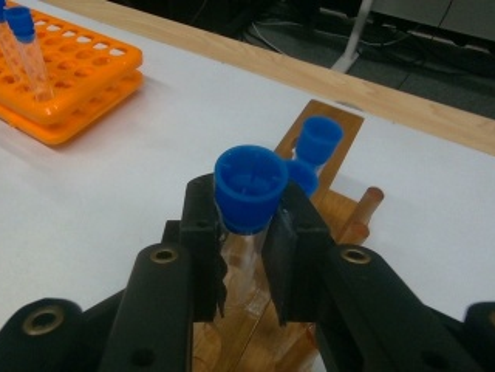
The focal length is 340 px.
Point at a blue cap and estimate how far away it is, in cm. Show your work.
Location: (322, 134)
Edge pixels: (302, 132), (332, 148)
Apparent span = √((332 − 302)² + (148 − 132)²) = 34 px
Physical span ≈ 1.3 cm
Depth = focal length × physical span / apparent span = 340 × 1.3 / 34 = 13.0 cm
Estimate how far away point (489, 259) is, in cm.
23.7
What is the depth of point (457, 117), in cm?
37.8
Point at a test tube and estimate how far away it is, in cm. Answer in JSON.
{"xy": [39, 90], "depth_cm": 26.3}
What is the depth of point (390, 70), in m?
1.585
